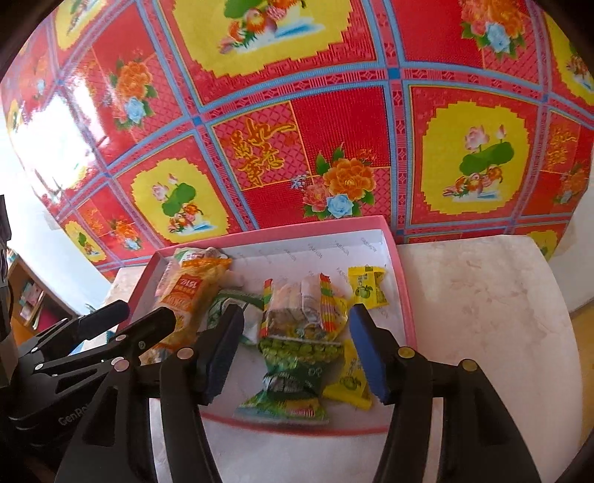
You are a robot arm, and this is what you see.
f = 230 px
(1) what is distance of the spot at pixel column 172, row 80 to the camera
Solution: About 4.7 inches
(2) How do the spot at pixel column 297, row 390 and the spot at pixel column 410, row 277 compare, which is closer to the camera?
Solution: The spot at pixel column 297, row 390
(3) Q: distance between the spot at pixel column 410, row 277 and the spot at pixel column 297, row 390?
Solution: About 5.2 inches
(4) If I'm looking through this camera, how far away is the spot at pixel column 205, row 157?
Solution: About 6.8 inches
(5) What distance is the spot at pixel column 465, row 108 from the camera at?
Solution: About 4.2 inches
